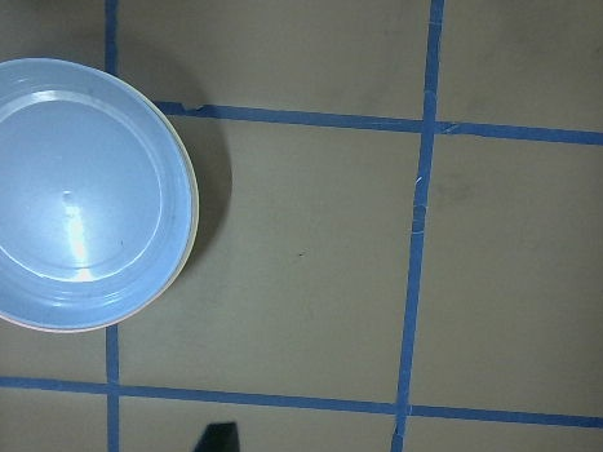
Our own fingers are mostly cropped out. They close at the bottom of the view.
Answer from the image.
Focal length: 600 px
- Do I correct left or right to get aligned with the blue plate at (78, 203)?
- Left
- How much up-down offset separates the blue plate at (78, 203) from the TCP's approach line in the tool frame?
- 3.3 cm up
- How much more must the gripper move forward for its fingers to be level with the blue plate at (78, 203)?
- 31.9 cm
